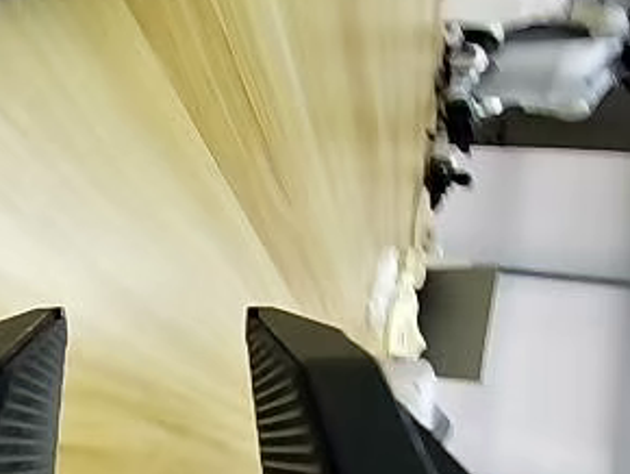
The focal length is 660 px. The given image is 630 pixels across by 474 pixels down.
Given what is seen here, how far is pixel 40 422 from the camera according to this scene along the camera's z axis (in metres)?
0.08

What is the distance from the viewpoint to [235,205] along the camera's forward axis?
26.8 cm

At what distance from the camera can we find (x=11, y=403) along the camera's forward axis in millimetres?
69

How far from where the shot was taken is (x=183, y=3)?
194 millimetres

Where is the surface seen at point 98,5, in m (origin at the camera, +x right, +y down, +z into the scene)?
(-0.050, -0.054, 0.151)

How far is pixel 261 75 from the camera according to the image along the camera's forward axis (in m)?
0.27

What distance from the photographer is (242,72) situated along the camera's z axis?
0.823 ft

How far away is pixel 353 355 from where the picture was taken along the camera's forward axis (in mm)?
79

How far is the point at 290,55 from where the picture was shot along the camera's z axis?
1.007ft

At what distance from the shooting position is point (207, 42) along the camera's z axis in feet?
0.70

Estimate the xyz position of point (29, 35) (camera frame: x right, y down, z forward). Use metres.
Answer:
(-0.057, -0.041, 0.128)
